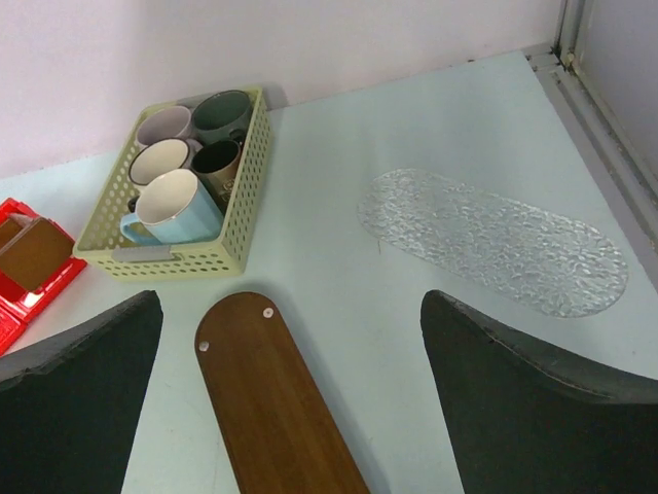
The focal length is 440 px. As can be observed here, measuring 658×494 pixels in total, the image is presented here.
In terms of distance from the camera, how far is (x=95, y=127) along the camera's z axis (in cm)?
75.7

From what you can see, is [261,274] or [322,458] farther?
[261,274]

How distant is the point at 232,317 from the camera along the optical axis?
479 mm

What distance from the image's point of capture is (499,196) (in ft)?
1.735

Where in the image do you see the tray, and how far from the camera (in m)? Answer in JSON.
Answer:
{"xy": [267, 381], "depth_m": 0.429}

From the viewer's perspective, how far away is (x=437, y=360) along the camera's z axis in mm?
137

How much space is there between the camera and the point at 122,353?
11.1 centimetres

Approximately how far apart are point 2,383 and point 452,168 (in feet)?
1.824

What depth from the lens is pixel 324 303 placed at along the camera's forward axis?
49.6 cm

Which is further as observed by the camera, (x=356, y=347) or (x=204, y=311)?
(x=204, y=311)

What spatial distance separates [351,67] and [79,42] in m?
0.418

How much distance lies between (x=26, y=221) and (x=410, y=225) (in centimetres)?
51.1

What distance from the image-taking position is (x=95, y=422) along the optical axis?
95 mm

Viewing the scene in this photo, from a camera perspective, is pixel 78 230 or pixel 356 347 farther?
pixel 78 230

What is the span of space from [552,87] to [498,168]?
17.3 cm

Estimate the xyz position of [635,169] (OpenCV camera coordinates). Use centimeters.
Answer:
(35.9, -9.1, 55.0)

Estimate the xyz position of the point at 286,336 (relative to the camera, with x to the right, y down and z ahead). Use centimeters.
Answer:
(-4.5, 9.2, 45.3)

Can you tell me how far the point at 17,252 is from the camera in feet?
1.606
